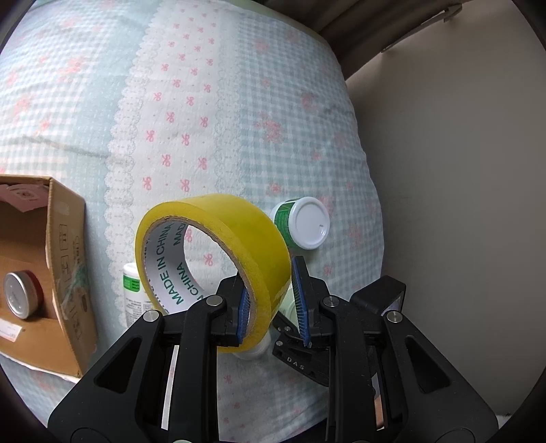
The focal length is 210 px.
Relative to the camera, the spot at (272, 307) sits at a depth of 9 centimetres.
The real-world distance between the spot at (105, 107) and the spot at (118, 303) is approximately 25 centimetres.
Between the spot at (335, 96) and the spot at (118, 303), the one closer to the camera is the spot at (118, 303).
